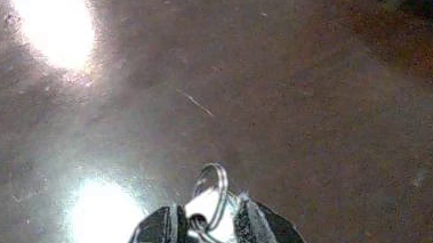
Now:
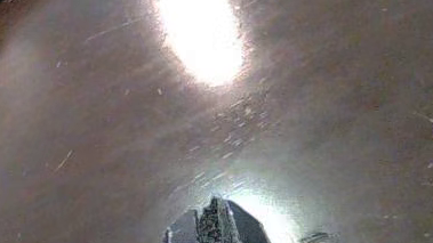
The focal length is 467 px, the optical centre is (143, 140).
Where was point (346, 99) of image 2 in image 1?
[128, 79]
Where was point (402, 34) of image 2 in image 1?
[177, 24]
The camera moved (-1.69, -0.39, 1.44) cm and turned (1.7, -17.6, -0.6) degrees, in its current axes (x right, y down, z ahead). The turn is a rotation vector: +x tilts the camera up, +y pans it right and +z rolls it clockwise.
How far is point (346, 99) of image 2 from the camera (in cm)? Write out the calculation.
In image 1: (128, 79)
Lens distortion: small
Corrected for the turn = (128, 79) rotated by (-1.7, 17.6, 0.6) degrees = (275, 92)
Shift in x = 275 - 346 = -71 px
Pixels from centre = 275 - 143 = 132 px
Depth = (focal length * move right - pixels from centre * move ahead) / shift = (467 * (-1.69) - 132 * 1.44) / (-71) = (-789.23 - 190.08) / (-71) = -979.31 / (-71) = 13.8 cm
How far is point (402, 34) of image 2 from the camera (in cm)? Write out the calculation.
In image 1: (177, 24)
Lens distortion: small
Corrected for the turn = (177, 24) rotated by (-1.7, 17.6, 0.6) degrees = (330, 32)
Shift in x = 330 - 402 = -72 px
Pixels from centre = 330 - 143 = 187 px
Depth = (focal length * move right - pixels from centre * move ahead) / shift = (467 * (-1.69) - 187 * 1.44) / (-72) = (-789.23 - 269.28) / (-72) = -1058.51 / (-72) = 14.7 cm
